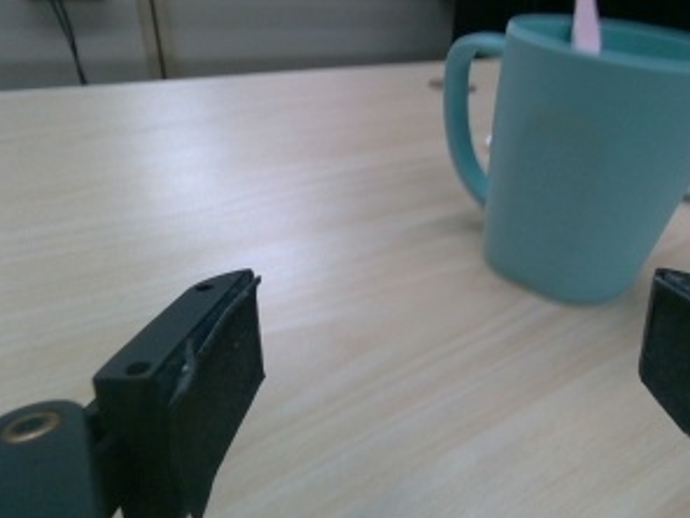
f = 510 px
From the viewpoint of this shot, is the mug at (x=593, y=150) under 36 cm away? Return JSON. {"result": true}
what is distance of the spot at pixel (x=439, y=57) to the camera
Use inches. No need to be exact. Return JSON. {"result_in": 70}
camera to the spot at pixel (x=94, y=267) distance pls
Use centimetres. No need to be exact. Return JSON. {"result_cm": 22}
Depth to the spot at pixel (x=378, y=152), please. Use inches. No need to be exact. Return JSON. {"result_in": 13}
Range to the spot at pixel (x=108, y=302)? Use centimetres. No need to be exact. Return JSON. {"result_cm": 20}
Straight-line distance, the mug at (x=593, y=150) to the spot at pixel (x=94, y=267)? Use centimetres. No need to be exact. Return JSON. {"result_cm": 20}
